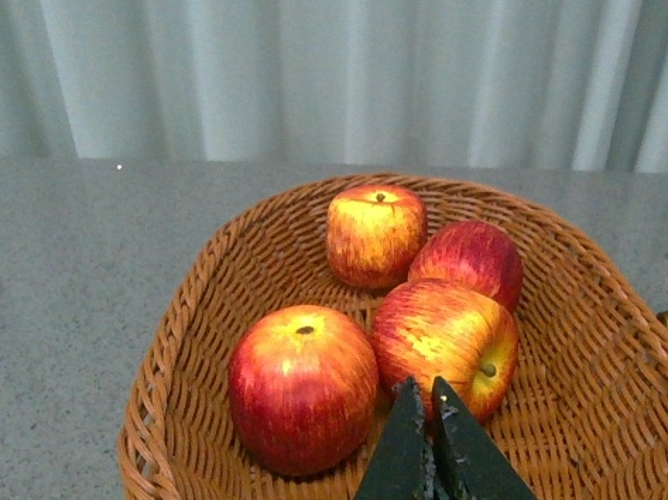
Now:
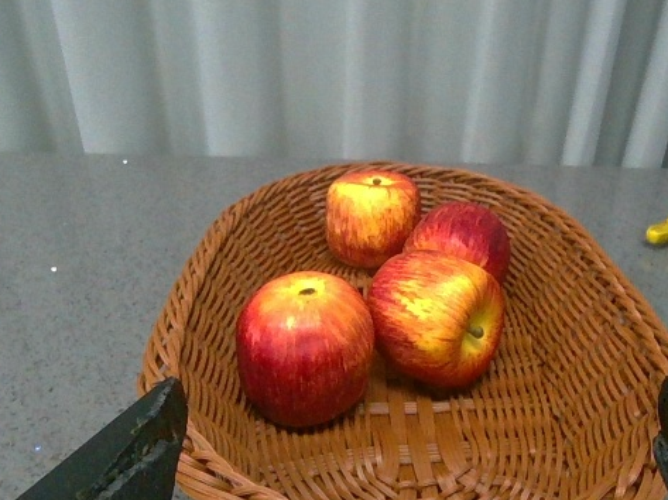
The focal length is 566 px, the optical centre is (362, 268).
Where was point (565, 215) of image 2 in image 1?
[581, 235]
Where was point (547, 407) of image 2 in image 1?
[563, 449]
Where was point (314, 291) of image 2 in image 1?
[312, 330]
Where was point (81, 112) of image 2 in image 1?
[73, 116]
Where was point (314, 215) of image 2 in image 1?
[314, 231]
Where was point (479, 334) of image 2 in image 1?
[491, 372]
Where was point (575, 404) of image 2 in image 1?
[595, 449]
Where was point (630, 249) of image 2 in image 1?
[647, 264]
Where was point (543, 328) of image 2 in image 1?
[557, 358]
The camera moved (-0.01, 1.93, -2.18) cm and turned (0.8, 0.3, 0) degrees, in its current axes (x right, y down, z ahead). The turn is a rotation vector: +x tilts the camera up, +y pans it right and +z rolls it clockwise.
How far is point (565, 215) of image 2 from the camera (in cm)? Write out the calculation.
In image 1: (581, 235)
Lens distortion: small
With the camera's turn undone = (581, 235) rotated by (-0.8, -0.3, 0) degrees = (577, 243)
Parallax in y = 243 − 215 = 28 px
Pixels from centre = 243 − 268 = -25 px
Depth = (focal length × move down − pixels from centre × move ahead) ÷ parallax = (566 × 1.93 − (-25) × (-2.18)) ÷ 28 = (1092.38 − 54.5) ÷ 28 = 1037.88 ÷ 28 = 37.1 cm
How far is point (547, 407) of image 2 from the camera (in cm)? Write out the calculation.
In image 1: (563, 449)
Lens distortion: small
With the camera's turn undone = (563, 449) rotated by (-0.8, -0.3, 0) degrees = (561, 457)
Parallax in y = 457 − 407 = 50 px
Pixels from centre = 457 − 268 = 189 px
Depth = (focal length × move down − pixels from centre × move ahead) ÷ parallax = (566 × 1.93 − 189 × (-2.18)) ÷ 50 = (1092.38 − (-412.02)) ÷ 50 = 1504.4 ÷ 50 = 30.1 cm
